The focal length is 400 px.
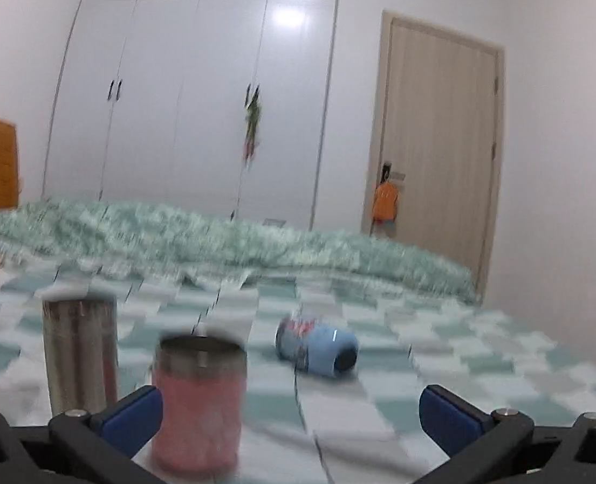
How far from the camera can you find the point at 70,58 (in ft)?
7.096

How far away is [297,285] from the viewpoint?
3.618ft

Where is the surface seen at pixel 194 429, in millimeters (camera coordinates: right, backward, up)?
(-81, -283, -145)

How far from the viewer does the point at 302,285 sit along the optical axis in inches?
43.41

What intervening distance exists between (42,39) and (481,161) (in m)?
2.873

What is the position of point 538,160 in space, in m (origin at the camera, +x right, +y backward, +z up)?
(1.450, -2.108, 0.529)

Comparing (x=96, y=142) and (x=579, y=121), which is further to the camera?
(x=96, y=142)

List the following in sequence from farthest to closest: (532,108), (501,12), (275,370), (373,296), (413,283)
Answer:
(501,12) → (532,108) → (413,283) → (373,296) → (275,370)

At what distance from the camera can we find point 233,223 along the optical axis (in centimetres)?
130.0

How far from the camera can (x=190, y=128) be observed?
227.3 cm

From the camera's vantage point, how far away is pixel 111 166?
2.242 m

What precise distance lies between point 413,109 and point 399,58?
356 millimetres

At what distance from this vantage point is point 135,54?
2207 mm

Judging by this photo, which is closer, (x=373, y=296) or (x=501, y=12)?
(x=373, y=296)

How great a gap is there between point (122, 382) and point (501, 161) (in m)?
2.695

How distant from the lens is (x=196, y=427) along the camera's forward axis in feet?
0.929

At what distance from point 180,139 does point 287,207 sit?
0.757 meters

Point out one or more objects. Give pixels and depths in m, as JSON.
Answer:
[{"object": "pink cup", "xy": [200, 404], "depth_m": 0.284}, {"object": "steel cup", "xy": [80, 353], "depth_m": 0.254}]
